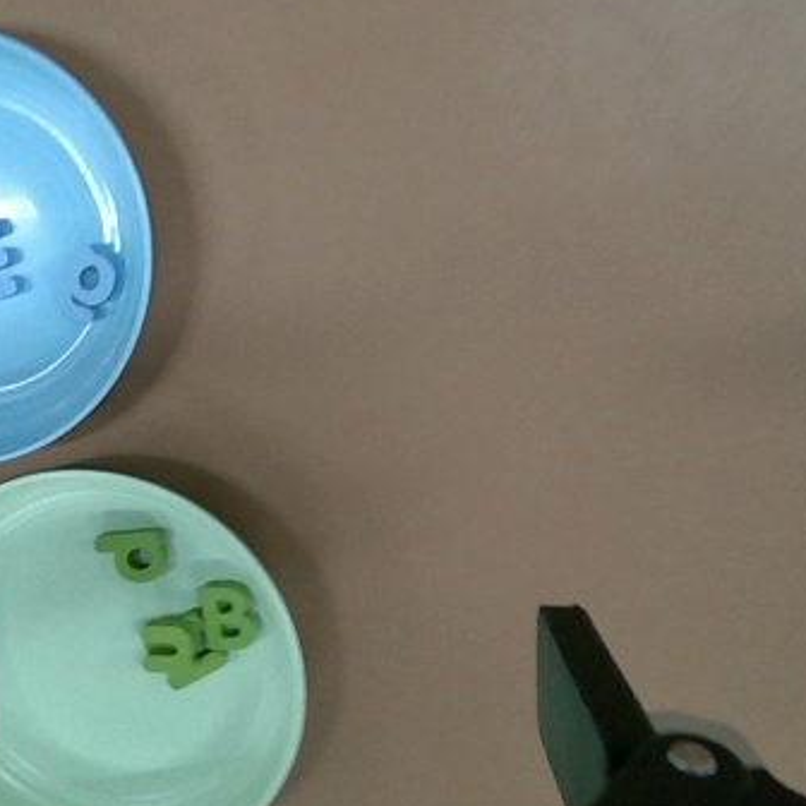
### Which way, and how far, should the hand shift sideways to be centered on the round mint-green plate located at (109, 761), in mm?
Roughly 95 mm left for the round mint-green plate located at (109, 761).

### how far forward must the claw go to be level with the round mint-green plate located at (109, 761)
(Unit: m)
Close to 0.270 m.

